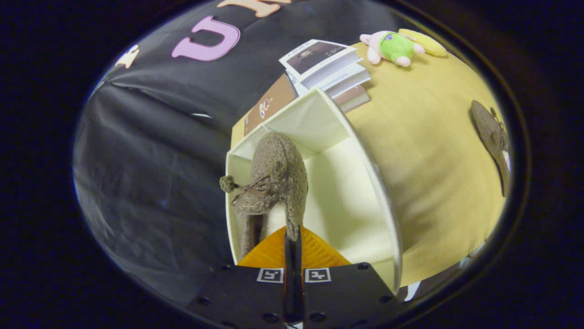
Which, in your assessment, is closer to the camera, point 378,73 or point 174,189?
point 378,73

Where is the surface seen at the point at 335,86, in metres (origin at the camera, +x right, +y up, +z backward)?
(0.084, 0.208, -0.267)

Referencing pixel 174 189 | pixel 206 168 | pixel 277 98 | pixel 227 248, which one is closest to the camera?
pixel 277 98

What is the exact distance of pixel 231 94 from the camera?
2.239 ft

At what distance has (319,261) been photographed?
0.084 m

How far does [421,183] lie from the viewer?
0.186 m

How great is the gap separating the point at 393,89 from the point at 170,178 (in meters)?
0.872

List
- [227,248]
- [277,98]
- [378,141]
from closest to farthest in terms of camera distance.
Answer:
[378,141]
[277,98]
[227,248]

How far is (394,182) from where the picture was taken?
0.717 ft

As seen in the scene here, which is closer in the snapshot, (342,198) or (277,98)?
(342,198)

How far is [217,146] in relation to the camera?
73.2 cm

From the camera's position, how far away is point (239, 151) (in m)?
0.244

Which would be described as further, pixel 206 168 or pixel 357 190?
pixel 206 168

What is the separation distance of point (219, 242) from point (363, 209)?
2.114 feet

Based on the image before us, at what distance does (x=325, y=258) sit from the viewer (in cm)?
8.6

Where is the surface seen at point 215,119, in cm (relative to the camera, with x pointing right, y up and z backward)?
(-49.8, 35.9, -77.6)

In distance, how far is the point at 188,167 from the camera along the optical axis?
1.906 ft

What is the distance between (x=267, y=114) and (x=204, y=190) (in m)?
0.499

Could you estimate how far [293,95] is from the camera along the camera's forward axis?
13.00 inches

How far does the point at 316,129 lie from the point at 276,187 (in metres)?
0.137

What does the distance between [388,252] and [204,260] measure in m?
0.678

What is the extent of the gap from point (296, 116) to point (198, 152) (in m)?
0.687

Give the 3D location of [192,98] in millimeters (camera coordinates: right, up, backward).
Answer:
(-579, 460, -589)
